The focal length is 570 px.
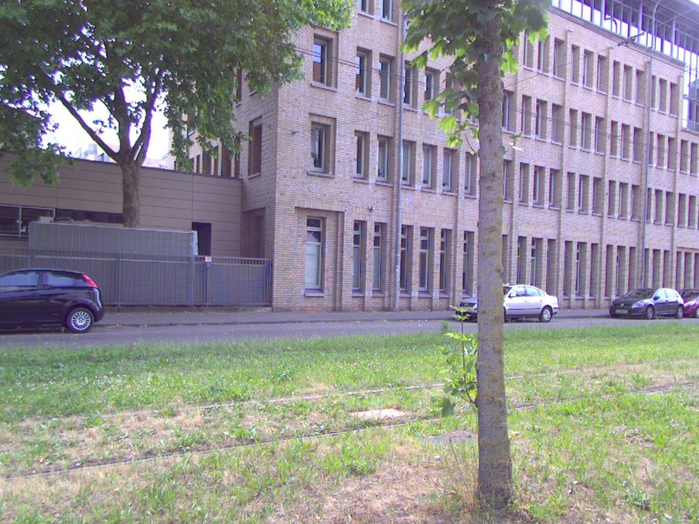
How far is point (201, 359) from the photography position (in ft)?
28.5

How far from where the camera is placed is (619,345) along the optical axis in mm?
12296

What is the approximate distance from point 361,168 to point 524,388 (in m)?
17.5

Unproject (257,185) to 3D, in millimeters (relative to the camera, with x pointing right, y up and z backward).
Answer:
(-3635, 2895, -22188)

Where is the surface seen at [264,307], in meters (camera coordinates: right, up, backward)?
(-3.15, -1.64, -20.79)

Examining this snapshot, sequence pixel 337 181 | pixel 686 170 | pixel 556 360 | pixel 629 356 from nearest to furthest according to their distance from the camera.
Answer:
pixel 556 360, pixel 629 356, pixel 337 181, pixel 686 170

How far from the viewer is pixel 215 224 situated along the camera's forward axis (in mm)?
23120

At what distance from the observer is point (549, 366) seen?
952cm

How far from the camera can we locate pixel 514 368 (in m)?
9.08

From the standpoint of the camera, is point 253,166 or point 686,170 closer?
point 253,166

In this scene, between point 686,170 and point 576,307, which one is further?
point 686,170

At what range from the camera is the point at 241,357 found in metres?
8.95

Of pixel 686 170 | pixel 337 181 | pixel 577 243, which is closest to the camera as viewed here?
pixel 337 181

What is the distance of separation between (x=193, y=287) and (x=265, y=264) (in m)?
2.90

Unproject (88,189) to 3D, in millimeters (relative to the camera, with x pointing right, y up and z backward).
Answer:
(-9543, 2558, -20327)

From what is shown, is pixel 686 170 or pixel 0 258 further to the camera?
pixel 686 170

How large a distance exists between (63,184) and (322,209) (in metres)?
9.60

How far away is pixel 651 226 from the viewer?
36242 mm

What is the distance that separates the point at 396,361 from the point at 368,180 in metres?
15.6

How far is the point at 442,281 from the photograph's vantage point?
26445 mm

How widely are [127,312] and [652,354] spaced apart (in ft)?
45.4

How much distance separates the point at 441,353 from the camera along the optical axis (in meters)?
3.44

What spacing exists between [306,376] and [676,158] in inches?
1513
